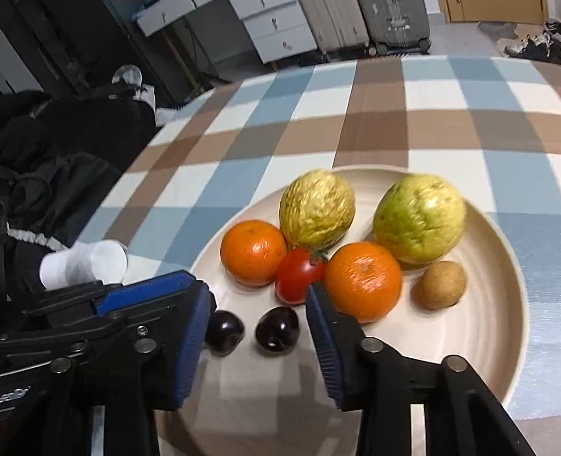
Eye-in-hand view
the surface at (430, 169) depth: 20.2 centimetres
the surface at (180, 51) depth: 178.9 centimetres
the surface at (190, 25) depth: 173.6 centimetres
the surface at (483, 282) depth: 13.0 centimetres
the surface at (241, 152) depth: 30.9 centimetres
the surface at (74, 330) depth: 9.0 centimetres
